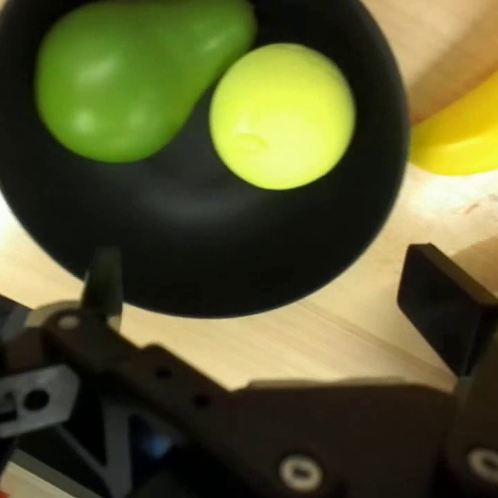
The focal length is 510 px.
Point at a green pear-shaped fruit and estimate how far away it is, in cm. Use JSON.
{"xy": [135, 56], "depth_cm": 18.2}
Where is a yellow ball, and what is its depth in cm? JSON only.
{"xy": [282, 104], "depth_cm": 19.3}
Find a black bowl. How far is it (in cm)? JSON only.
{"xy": [233, 246], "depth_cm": 27.8}
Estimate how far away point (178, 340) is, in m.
0.366
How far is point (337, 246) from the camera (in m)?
0.228
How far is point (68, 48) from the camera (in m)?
0.183
